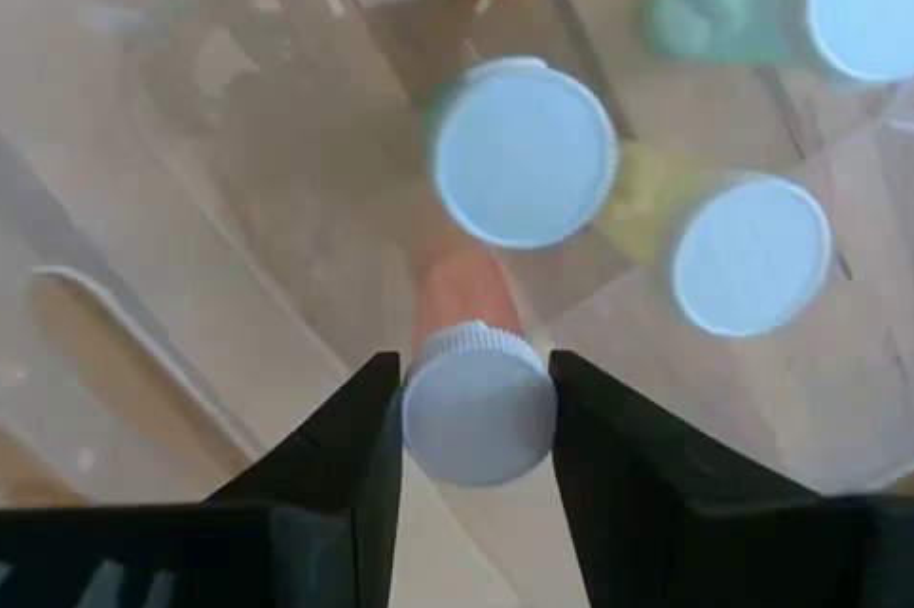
Input: The round white cap at pixel (755, 241): how wide? Use a full sentence.
Output: In reality, the round white cap at pixel (755, 241) is 0.025 meters wide.
Input: What's the camera depth reading for the round white cap at pixel (755, 241)? Use a full sentence.
Output: Relative to the camera, the round white cap at pixel (755, 241) sits at a depth of 0.090 meters.
